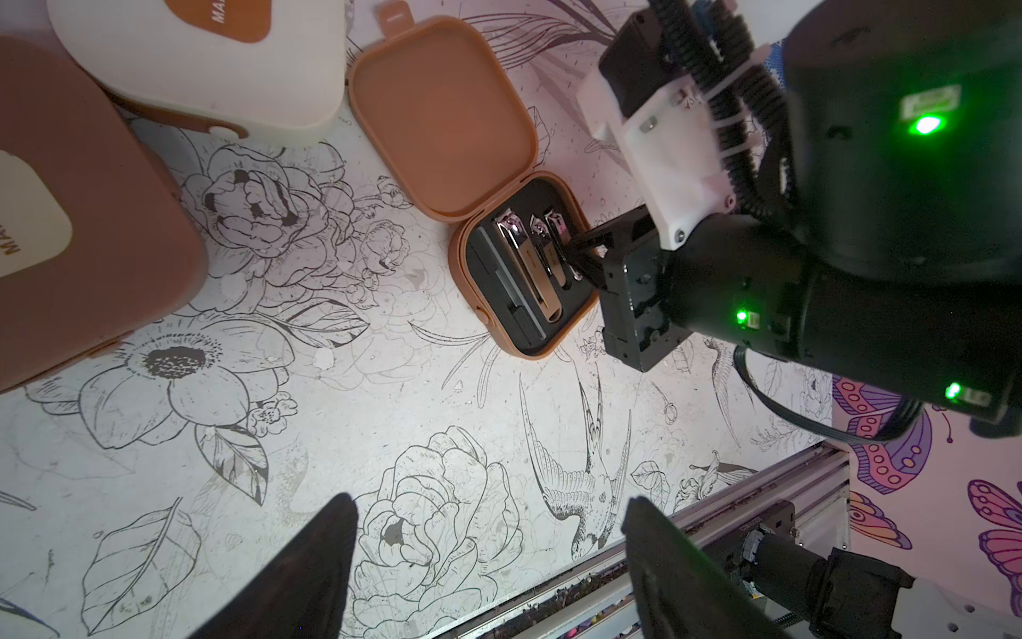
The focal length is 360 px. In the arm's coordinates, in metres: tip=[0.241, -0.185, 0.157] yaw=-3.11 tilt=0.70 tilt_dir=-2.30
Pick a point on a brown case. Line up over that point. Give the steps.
Brown case: at (438, 109)
Going straight down, the gripper lands at: (375, 406)
Gap right in the picture ≈ 0.039 m
Gap up in the picture ≈ 0.181 m
Picture right, in the arm's axes = (cos(yaw), sin(yaw)) = (cos(-3.11), sin(-3.11)) = (-1.000, -0.032)
Picture up, in the arm's axes = (-sin(yaw), cos(yaw)) = (0.032, -1.000)
Move = gap right * picture right + gap up * picture up = 0.039 * (-1.000, -0.032) + 0.181 * (0.032, -1.000) = (-0.033, -0.182) m
Goal = tip + move = (0.241, -0.185) + (-0.033, -0.182) = (0.208, -0.367) m
Length of the move = sqrt((-0.033)^2 + (-0.182)^2) = 0.185 m
Lined up before moving (within 0.02 m)? 0.185 >= 0.02, so no
